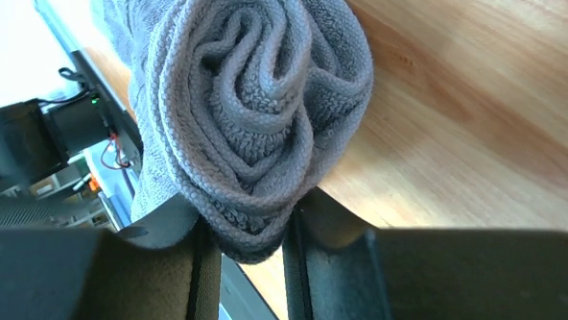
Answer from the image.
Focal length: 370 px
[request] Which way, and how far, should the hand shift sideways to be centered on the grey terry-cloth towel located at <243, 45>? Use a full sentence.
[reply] The side offset from the fingertips to the grey terry-cloth towel located at <243, 45> works out to 0.3 centimeters to the left.
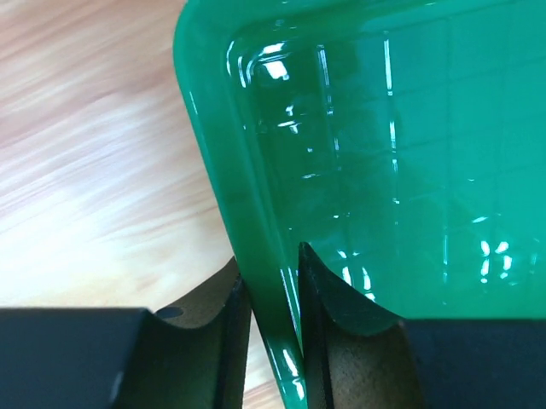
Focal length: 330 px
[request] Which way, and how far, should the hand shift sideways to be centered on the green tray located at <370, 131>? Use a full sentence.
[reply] The side offset from the fingertips to the green tray located at <370, 131> works out to 4.0 centimeters to the right.
